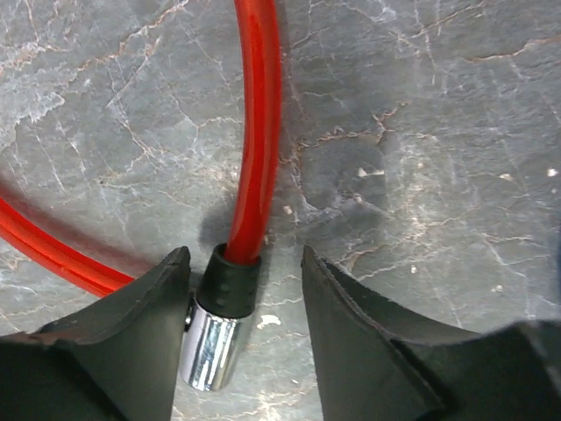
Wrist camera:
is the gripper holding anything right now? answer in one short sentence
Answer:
it doesn't seem to be, its fingers are open on either side of a shiny metal end.
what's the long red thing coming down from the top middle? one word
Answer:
cable
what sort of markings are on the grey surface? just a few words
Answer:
pale cracks and veins
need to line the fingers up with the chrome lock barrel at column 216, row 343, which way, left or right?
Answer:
Left.
